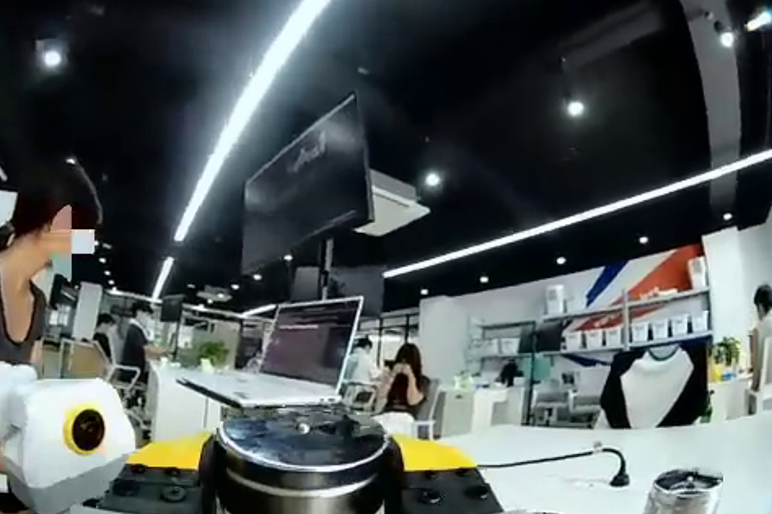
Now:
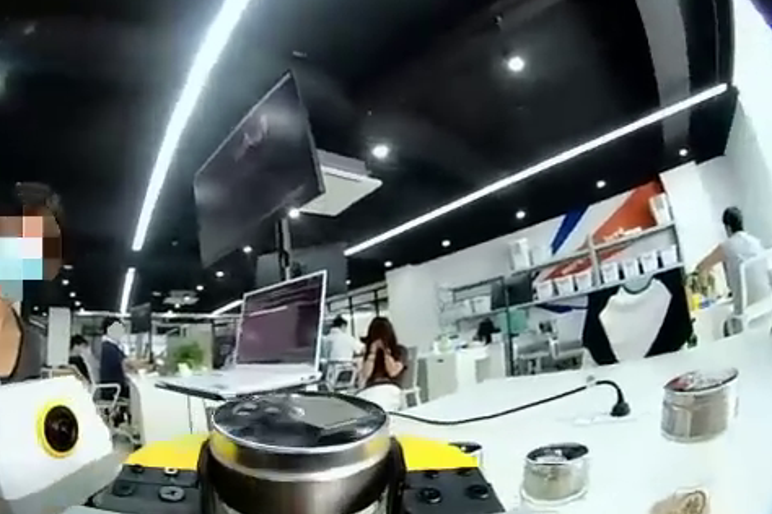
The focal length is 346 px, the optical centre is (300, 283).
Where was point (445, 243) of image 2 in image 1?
[483, 279]
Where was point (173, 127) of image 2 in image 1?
[232, 124]
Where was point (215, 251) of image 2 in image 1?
[257, 259]
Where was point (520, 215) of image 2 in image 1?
[560, 261]
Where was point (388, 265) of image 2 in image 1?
[424, 293]
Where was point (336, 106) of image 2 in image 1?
[394, 127]
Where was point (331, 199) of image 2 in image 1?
[378, 222]
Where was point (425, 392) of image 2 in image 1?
[439, 427]
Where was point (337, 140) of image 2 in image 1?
[392, 162]
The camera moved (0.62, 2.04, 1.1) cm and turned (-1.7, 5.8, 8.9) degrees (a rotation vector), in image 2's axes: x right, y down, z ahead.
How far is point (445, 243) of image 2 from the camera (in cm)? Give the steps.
Same point in image 1: (483, 279)
Lens distortion: too large to triangulate
Estimated depth: about 560.7 cm
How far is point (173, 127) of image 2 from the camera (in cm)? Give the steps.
Same point in image 1: (232, 124)
Lens distortion: too large to triangulate
Estimated depth: about 221.4 cm
